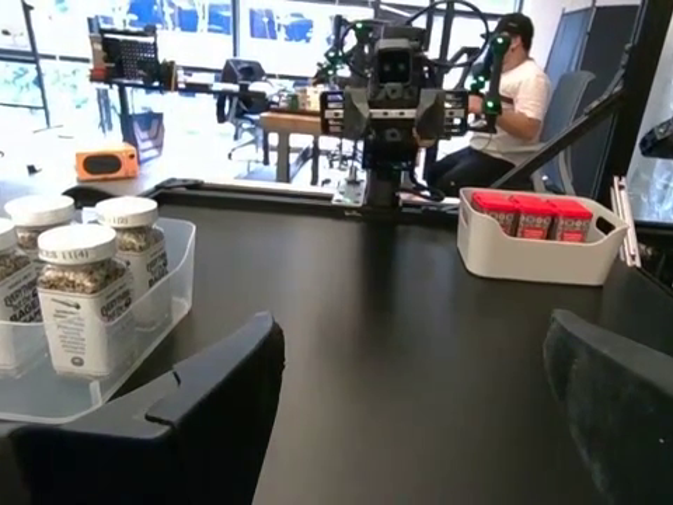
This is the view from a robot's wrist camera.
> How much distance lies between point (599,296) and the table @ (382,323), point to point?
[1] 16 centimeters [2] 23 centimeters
2
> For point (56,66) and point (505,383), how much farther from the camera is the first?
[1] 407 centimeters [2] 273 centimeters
2
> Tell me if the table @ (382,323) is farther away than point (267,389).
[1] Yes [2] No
1
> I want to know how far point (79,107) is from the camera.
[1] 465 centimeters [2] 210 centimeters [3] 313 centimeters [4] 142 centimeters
3
